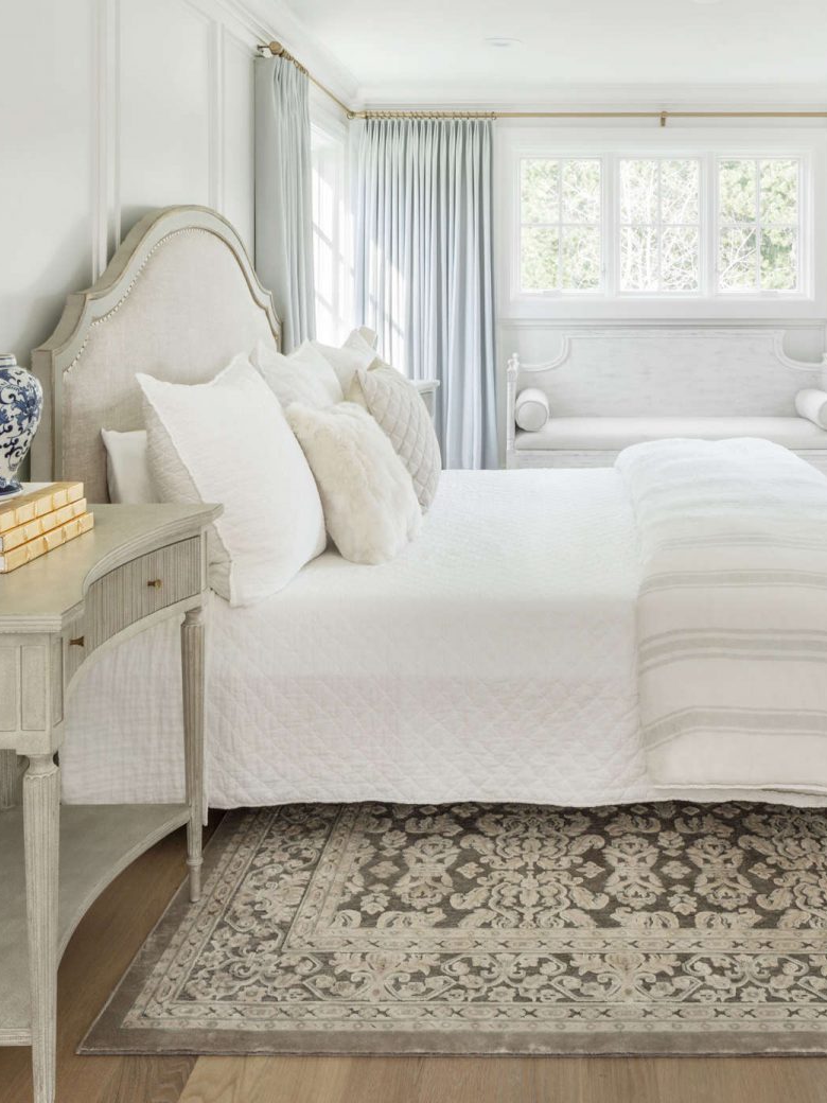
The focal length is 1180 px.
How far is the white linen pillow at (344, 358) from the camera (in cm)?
413.3
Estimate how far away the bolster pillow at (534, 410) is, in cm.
617.2
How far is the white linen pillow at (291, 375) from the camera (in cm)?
345.7
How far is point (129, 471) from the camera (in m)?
2.680
